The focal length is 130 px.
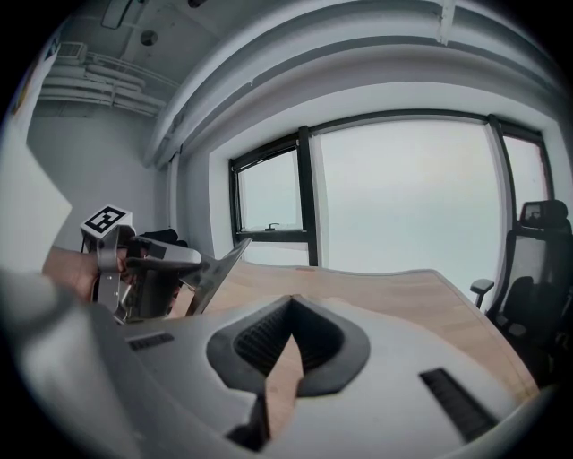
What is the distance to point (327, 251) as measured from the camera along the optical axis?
106.4 centimetres

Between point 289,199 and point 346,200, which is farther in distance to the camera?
point 289,199

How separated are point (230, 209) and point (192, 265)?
1380 millimetres

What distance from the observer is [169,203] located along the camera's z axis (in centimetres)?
134.0

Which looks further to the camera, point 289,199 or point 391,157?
point 289,199

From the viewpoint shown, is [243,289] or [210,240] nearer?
[243,289]

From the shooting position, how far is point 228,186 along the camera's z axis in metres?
1.407

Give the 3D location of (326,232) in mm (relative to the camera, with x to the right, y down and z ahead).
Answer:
(294, 47, 1056)

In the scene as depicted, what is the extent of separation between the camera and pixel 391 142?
29.41 inches

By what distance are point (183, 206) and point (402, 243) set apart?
230.5cm

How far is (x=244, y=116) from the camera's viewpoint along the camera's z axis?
3.041ft

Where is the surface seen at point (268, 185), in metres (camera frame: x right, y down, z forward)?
(-0.209, -0.407, 1.283)

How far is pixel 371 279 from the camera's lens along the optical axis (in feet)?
1.764

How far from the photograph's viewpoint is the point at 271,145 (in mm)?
1166

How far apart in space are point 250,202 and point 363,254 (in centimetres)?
118.7

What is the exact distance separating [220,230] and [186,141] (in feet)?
4.034

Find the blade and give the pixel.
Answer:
[216, 272]

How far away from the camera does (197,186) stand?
130.4cm
